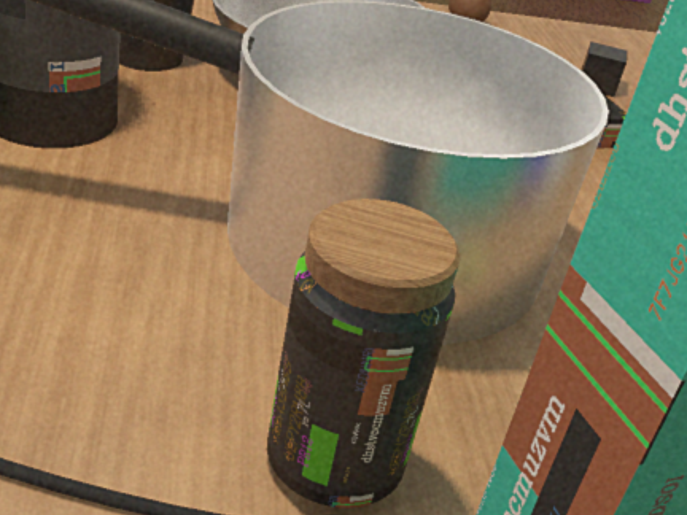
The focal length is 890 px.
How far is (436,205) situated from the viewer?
41.7 centimetres

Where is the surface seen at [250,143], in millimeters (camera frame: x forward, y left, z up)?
(458, 48, 59)

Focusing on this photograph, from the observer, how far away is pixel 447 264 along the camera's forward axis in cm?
31.8

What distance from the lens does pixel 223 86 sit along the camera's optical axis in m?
0.691

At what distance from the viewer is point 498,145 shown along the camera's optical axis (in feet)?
1.908

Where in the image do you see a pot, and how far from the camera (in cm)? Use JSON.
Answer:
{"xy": [371, 91], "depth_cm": 59.1}

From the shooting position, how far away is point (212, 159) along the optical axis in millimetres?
594

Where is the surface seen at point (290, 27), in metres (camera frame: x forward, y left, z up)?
(0.531, 0.032, 0.138)

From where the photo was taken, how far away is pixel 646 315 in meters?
0.251

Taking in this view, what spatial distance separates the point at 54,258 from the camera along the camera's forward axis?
0.478 m

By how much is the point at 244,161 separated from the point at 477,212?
0.425 feet

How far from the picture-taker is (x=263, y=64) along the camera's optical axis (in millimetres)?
521

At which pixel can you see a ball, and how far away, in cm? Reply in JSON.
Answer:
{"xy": [471, 2], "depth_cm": 87.2}
